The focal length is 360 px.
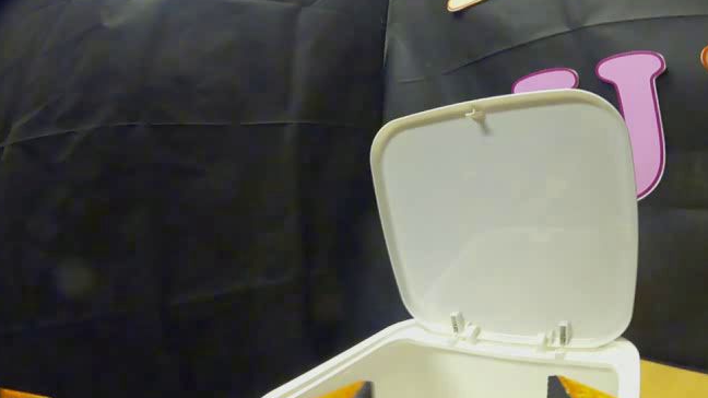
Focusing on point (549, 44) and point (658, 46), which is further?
point (549, 44)

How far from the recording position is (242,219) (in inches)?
40.97

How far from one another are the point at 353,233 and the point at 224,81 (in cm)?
69.0

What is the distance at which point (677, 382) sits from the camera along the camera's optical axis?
0.325 meters

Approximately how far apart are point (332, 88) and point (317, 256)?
0.581 meters

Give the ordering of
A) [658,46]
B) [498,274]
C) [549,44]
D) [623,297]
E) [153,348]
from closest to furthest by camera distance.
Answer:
[623,297]
[498,274]
[658,46]
[549,44]
[153,348]

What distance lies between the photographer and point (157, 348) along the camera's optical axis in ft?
3.024

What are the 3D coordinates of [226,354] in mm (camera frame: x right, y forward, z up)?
(-482, 1100, -575)

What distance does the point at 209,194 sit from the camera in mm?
1050

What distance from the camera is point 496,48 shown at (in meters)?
0.759

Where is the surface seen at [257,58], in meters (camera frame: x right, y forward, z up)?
(-0.321, 1.013, 0.493)

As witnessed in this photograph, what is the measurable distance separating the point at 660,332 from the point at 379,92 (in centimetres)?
112.2

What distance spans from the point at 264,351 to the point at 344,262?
43.5 centimetres

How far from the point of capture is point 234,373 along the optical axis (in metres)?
1.103

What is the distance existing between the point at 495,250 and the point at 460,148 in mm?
96

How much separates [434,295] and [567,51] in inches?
25.02

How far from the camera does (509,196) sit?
24.7 cm

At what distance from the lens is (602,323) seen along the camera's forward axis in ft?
0.666

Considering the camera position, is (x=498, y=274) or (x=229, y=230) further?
(x=229, y=230)

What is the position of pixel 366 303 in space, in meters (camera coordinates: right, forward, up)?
(0.030, 0.998, -0.335)

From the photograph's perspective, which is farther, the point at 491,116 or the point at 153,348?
the point at 153,348

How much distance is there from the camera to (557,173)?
21.8cm

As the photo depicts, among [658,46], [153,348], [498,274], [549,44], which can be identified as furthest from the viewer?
[153,348]
